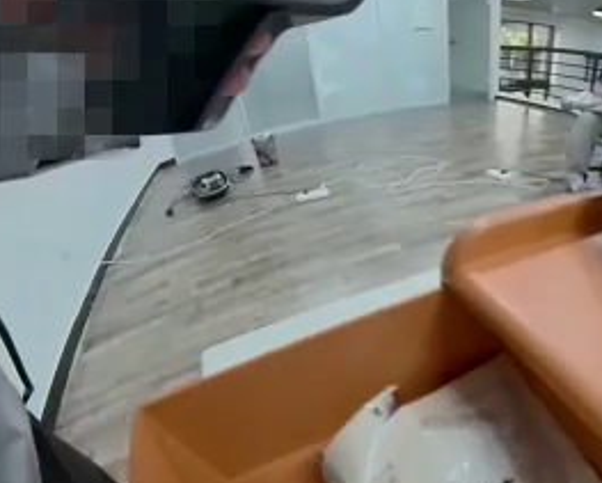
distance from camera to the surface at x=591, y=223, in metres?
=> It's 0.102 m away.
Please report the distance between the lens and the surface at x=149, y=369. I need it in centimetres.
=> Depth: 143.7 cm.
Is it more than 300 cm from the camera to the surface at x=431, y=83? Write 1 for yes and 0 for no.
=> 1
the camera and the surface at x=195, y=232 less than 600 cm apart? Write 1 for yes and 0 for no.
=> 1
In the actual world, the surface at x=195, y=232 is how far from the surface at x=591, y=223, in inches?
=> Approximately 103.7 in.
